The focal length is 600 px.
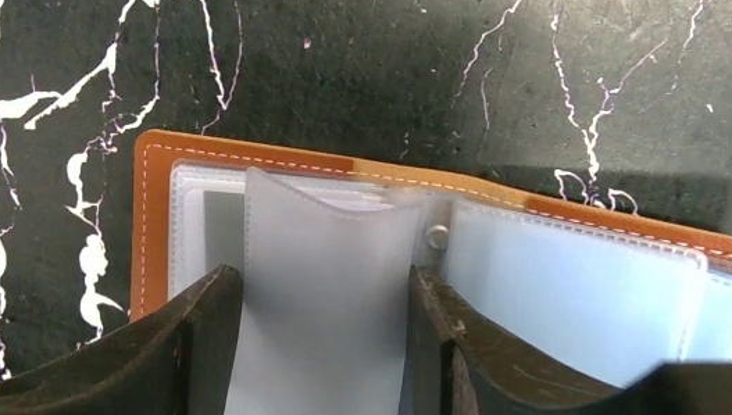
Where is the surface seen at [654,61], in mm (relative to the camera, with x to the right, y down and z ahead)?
(63, -32, 133)

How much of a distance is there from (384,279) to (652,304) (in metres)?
0.060

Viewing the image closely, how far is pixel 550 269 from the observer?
0.136 meters

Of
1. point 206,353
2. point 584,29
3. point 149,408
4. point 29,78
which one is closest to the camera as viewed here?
point 149,408

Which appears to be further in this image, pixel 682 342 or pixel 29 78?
pixel 29 78

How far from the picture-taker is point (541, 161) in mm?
143

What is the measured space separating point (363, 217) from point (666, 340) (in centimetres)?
7.3

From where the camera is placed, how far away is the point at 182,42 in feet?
0.486

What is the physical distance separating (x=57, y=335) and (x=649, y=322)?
163 mm

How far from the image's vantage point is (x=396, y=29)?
0.140 meters

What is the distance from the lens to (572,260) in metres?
0.134

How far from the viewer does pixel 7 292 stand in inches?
6.99

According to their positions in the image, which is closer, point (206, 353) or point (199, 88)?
point (206, 353)

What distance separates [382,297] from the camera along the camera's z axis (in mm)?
147

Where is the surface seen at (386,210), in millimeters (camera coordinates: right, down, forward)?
(5, 1, 139)

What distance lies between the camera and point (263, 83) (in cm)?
14.8

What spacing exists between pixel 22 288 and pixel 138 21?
8.9 cm

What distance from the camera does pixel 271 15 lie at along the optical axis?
0.143m

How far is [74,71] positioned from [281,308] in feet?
0.270

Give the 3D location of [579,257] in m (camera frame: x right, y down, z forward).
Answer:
(0.047, 0.011, 0.134)

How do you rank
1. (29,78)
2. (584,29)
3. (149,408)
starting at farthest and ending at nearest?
(29,78)
(584,29)
(149,408)

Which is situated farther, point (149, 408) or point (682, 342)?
point (682, 342)
